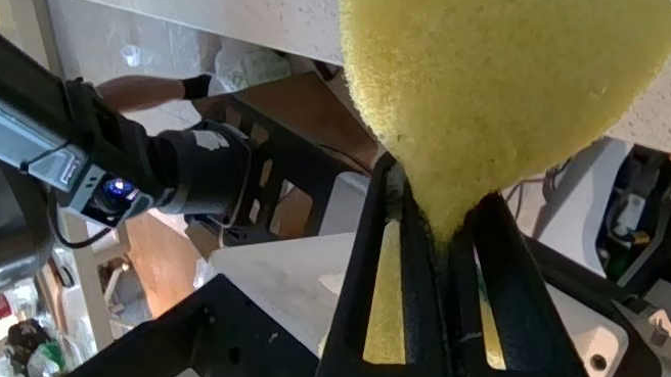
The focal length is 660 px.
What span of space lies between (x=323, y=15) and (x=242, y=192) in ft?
0.741

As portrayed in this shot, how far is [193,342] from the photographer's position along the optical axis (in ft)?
1.140

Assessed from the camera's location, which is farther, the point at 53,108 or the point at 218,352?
the point at 53,108

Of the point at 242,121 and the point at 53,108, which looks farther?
the point at 242,121

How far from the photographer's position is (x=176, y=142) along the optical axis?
652 millimetres

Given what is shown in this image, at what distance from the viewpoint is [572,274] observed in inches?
22.07

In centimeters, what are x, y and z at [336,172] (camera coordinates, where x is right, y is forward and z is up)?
(0.1, 61.8, 1.6)

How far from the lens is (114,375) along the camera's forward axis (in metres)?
0.325

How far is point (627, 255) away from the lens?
110.3 cm

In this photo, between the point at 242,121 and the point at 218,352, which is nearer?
the point at 218,352

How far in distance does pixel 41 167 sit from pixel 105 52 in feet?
9.202

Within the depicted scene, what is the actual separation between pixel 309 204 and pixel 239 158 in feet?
0.314

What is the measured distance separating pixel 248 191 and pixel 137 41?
2.362 meters

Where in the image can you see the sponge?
(488, 31)

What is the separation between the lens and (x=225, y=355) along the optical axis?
1.078 feet

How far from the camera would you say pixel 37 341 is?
1.785 metres

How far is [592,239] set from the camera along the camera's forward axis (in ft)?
3.745

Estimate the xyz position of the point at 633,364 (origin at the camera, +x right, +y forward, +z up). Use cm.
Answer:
(20.3, 43.7, -12.0)
